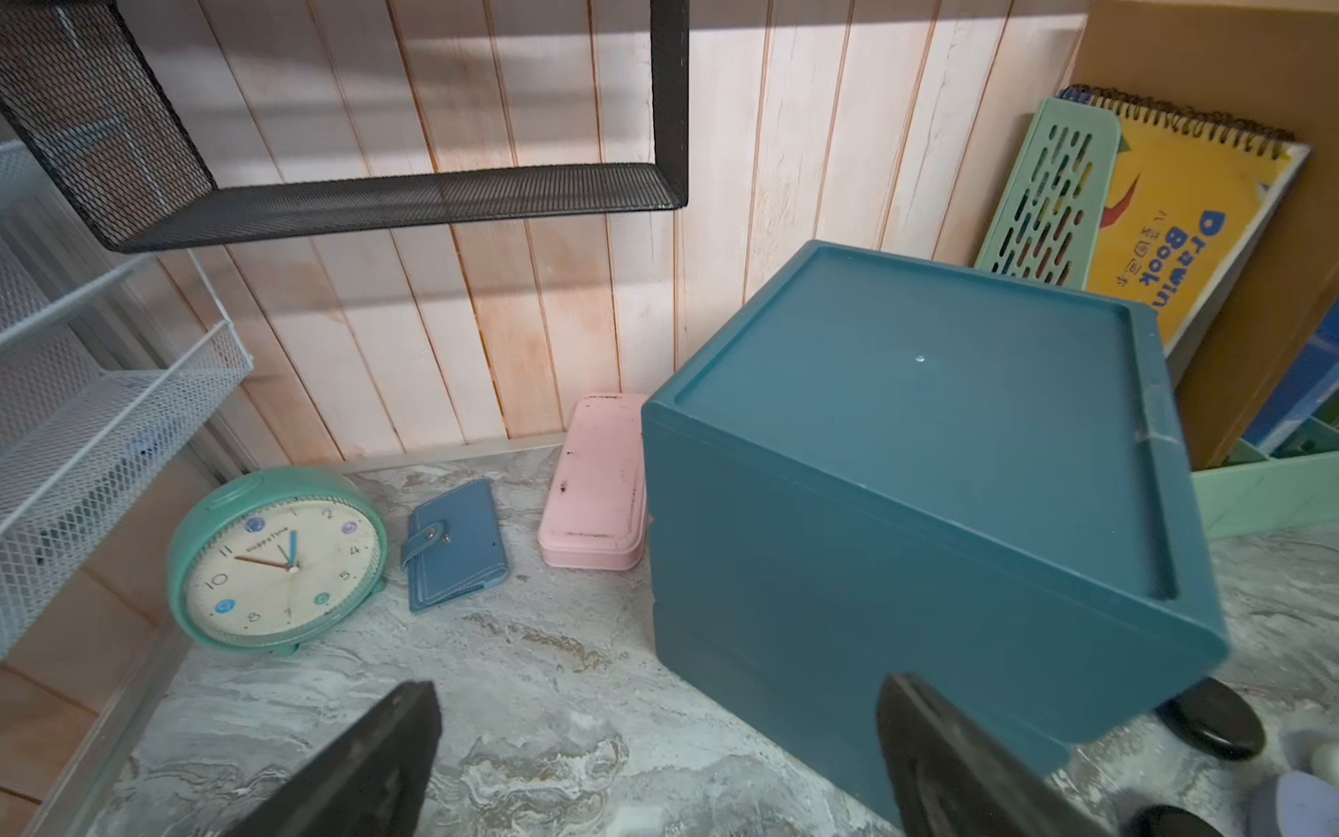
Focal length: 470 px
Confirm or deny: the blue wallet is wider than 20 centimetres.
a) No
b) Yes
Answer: a
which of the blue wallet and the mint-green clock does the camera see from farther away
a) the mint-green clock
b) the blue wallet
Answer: b
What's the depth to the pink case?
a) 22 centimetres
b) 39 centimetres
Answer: b
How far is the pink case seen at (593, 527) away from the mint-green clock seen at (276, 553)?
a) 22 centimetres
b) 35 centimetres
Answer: a
